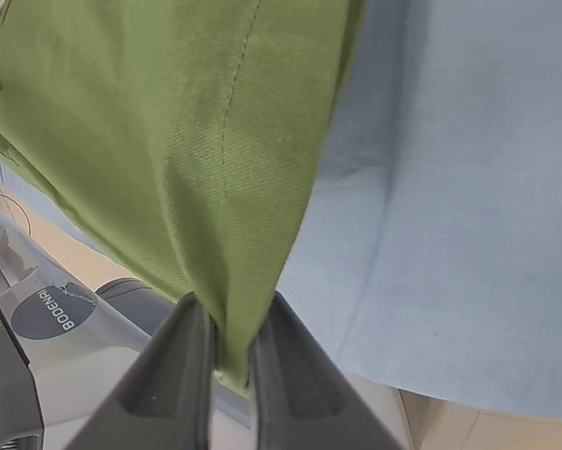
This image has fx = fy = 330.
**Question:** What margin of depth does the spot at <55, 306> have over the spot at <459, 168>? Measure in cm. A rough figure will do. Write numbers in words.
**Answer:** Sixteen centimetres

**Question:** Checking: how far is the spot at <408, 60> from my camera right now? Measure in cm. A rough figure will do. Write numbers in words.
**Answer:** Nine centimetres

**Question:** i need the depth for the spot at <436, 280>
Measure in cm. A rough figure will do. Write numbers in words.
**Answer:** Eleven centimetres

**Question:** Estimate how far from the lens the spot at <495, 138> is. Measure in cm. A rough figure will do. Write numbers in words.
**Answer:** Nine centimetres

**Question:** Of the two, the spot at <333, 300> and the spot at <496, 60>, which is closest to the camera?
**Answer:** The spot at <496, 60>

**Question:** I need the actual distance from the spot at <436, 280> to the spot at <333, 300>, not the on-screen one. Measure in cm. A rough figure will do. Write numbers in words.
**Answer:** Four centimetres

